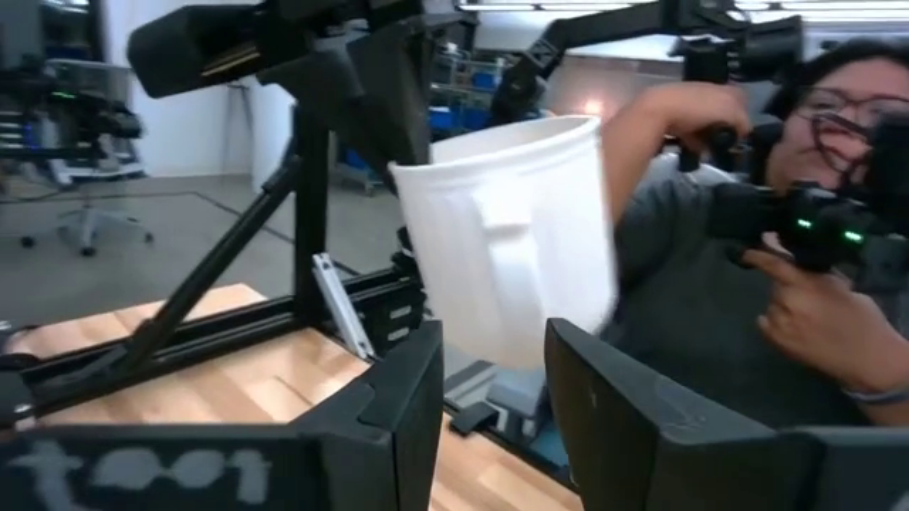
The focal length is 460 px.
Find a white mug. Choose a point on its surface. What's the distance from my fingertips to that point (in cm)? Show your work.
Where the fingertips would meet: pixel (500, 340), depth ≈ 11.0 cm
White mug: pixel (506, 207), depth ≈ 15.5 cm
Ahead = object depth - fingertip depth = 15.5 - 11.0 = 4.5 cm
Right of the fingertips ≈ 0.6 cm
Down from the fingertips ≈ -3.7 cm
Total distance = √(ahead² + right² + down²) = √(4.5² + 0.6² + (-3.7)²) = 5.9 cm
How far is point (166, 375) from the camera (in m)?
0.504
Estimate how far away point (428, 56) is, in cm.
19.6
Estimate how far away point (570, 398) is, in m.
0.088
